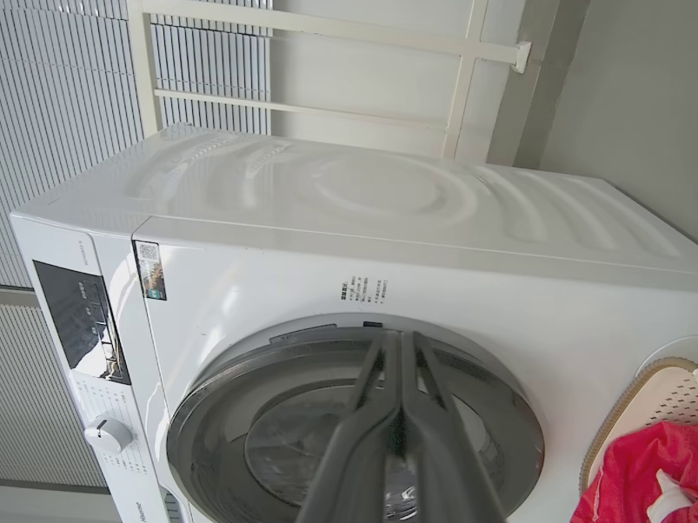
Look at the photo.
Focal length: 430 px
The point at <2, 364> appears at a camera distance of 1820 mm.
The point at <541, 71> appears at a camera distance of 1094 mm.
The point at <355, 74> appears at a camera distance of 1339 mm.
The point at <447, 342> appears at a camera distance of 454 mm.
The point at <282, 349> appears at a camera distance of 442 mm.
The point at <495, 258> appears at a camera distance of 468 mm.
